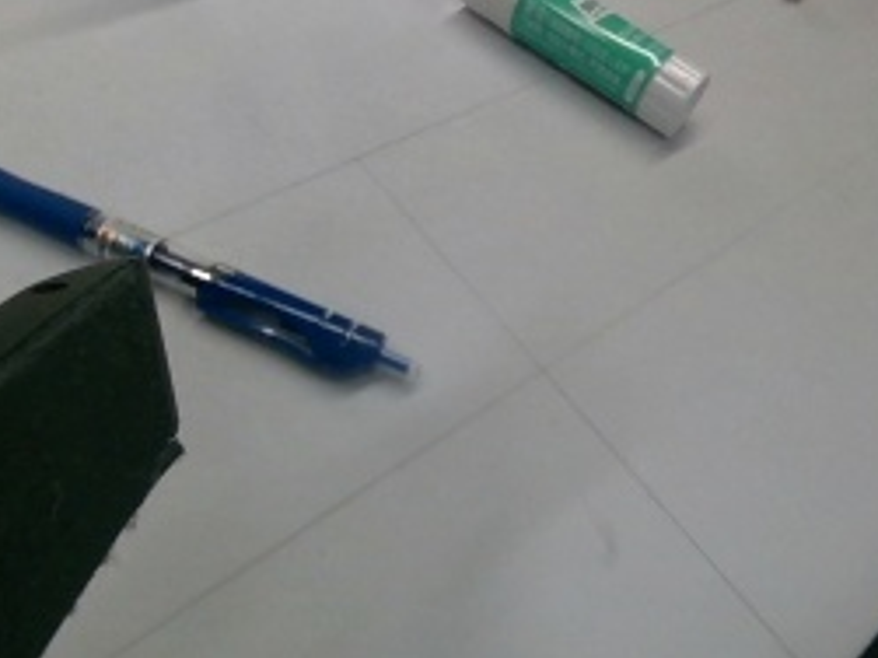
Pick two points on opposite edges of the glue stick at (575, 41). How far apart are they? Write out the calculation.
Actual span ≈ 2.4 cm
Edges: (558, 67), (598, 6)
Apparent span = √((598 - 558)² + (67 - 6)²) = 73 px
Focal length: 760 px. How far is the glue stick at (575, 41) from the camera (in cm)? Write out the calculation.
Depth = focal length · actual span / apparent span = 760 · 2.4 / 73 = 25.0 cm
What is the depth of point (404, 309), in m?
0.217
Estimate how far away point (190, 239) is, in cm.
21.6
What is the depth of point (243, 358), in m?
0.200
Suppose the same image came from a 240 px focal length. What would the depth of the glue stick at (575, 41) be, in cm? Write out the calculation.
Depth = focal length · actual span / apparent span = 240 · 2.4 / 73 = 7.9 cm
